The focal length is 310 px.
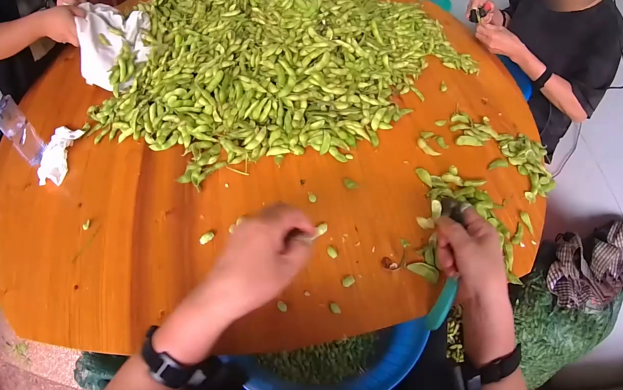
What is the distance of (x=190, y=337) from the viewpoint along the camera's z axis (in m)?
0.238

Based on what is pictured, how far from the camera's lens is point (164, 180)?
0.438 m

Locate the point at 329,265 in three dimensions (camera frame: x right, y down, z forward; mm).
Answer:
(22, 89, 385)

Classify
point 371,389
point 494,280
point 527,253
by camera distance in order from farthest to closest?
1. point 371,389
2. point 527,253
3. point 494,280

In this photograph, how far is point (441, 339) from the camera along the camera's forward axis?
49.9 cm

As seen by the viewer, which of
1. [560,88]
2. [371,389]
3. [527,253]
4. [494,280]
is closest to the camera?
[494,280]

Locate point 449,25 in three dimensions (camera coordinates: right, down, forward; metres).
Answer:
(0.384, -0.459, 0.704)

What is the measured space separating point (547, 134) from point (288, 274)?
2.963ft

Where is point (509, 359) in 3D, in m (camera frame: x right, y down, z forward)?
(0.215, 0.189, 0.258)

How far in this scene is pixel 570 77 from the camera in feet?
1.746

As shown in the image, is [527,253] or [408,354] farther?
[408,354]

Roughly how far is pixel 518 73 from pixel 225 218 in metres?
0.773

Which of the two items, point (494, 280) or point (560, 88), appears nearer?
point (494, 280)

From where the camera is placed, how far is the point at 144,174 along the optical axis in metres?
0.442

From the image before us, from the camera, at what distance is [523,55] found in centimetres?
58.0

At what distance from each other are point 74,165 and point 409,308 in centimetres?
58.5

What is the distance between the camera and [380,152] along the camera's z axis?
473 millimetres

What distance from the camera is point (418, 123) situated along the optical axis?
0.507 metres

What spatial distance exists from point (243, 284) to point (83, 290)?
0.284 meters

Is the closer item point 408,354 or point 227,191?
point 227,191

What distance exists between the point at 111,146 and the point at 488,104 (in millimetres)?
737

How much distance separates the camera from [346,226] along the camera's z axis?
0.413 metres

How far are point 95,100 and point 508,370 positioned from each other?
2.792 feet
